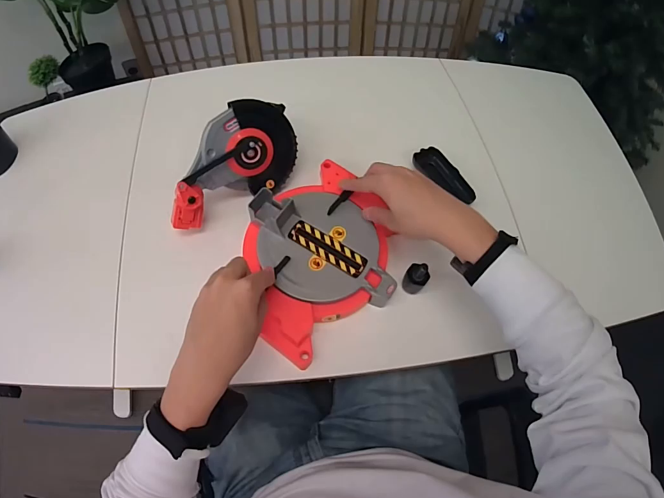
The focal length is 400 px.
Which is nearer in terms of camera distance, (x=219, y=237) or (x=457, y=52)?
(x=219, y=237)

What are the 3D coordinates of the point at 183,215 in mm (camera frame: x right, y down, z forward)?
(-198, -46, 504)

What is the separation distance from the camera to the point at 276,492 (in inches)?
16.52

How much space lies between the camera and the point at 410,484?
0.35 meters

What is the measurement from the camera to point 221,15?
116.2cm

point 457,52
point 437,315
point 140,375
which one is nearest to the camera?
point 140,375

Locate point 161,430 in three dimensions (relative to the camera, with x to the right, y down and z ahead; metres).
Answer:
(-0.161, 0.176, 0.326)

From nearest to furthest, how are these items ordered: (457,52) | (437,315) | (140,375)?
(140,375)
(437,315)
(457,52)

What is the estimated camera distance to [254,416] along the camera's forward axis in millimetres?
535

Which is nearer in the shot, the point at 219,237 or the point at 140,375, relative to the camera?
the point at 140,375

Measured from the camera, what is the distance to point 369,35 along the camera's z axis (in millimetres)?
1351

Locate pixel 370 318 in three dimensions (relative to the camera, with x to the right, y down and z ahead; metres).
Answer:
(0.050, 0.089, 0.502)

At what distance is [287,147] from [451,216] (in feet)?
0.86

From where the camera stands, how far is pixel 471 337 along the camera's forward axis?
0.52 m

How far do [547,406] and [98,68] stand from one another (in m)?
1.45

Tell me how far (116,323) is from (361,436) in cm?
38.3

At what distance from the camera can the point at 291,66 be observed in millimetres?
712

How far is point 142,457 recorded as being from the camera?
0.32m

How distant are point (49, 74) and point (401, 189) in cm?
127.7

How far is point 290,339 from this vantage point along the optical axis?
0.45 metres

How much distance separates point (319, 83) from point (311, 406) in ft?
1.86

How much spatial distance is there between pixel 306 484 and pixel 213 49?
4.657 ft
